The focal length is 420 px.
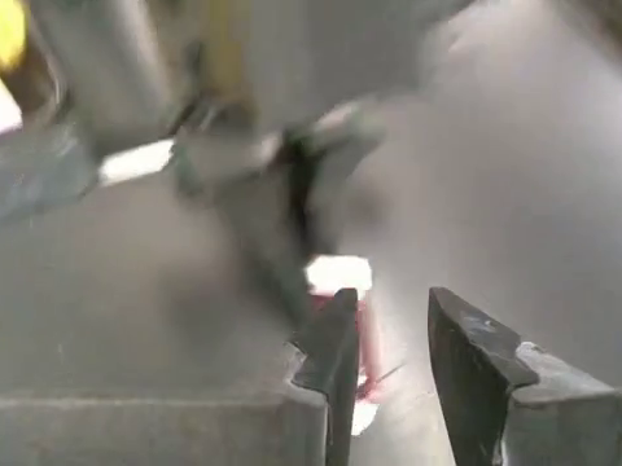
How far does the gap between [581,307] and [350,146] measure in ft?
0.57

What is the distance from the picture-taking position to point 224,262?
0.23m

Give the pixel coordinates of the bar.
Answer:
(342, 277)

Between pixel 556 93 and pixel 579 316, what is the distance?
15.6cm

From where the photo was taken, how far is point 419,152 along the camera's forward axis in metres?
0.26

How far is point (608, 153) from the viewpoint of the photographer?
265mm

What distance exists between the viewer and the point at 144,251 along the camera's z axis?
0.765ft

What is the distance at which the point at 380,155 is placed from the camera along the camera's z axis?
258 mm

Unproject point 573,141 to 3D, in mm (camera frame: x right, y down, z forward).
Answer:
(176, -61, 267)

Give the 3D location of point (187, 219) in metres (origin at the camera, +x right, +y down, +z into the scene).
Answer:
(-0.068, -0.007, 0.240)

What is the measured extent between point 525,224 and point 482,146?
57 millimetres

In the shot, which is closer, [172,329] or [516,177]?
[172,329]

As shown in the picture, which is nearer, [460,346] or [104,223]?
[460,346]

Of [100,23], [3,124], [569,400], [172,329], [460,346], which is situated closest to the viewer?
[569,400]

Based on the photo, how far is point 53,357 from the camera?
21.5cm

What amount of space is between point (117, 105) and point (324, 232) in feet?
0.55

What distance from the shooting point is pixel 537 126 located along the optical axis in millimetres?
269

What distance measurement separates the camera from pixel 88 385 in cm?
21.0
